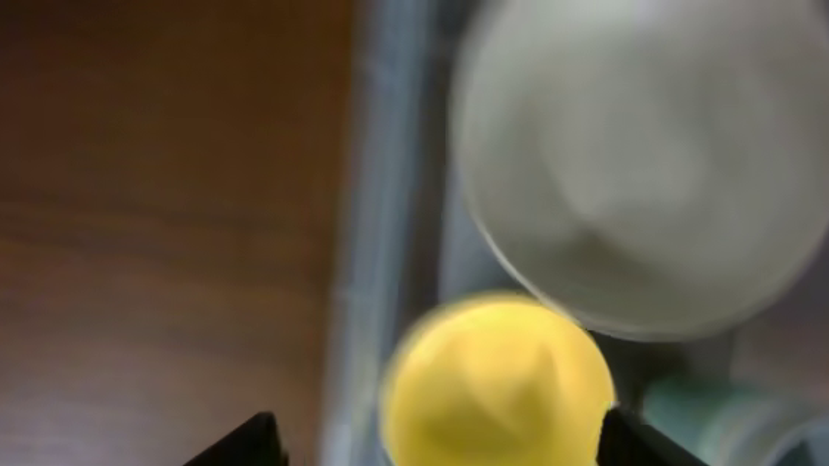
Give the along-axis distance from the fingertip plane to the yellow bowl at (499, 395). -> around 0.154 m
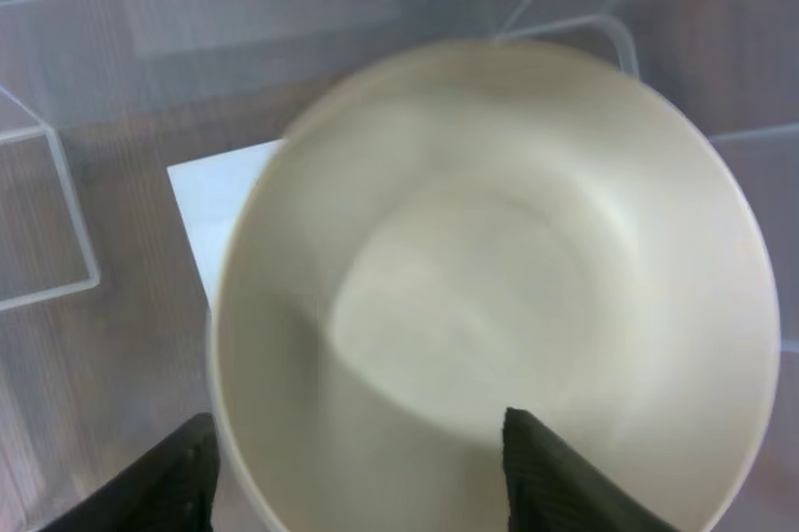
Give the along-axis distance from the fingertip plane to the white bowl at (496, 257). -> around 0.130 m
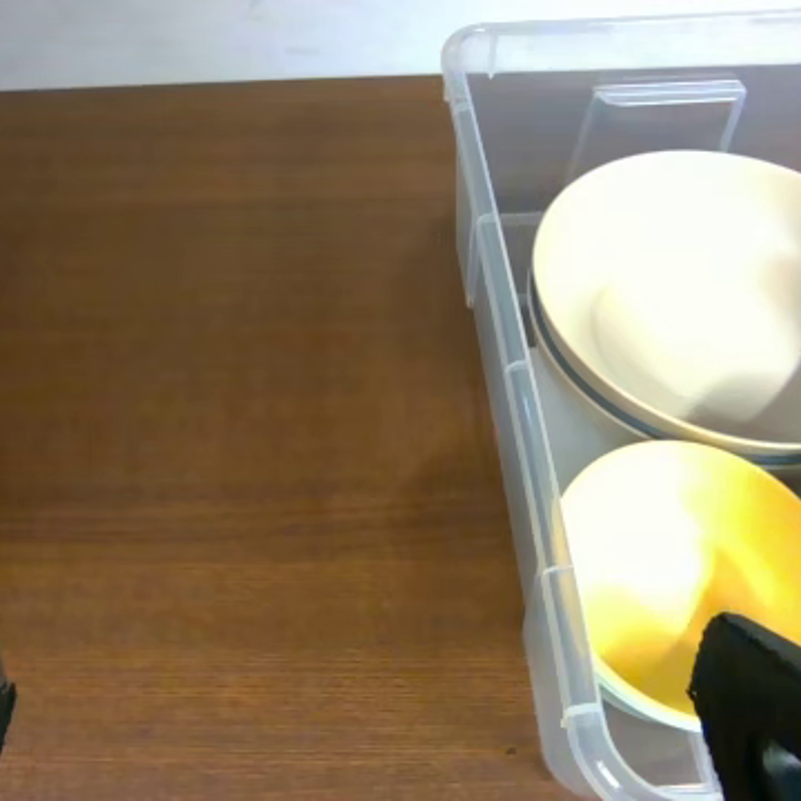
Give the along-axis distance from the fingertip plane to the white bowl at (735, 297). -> around 0.346 m
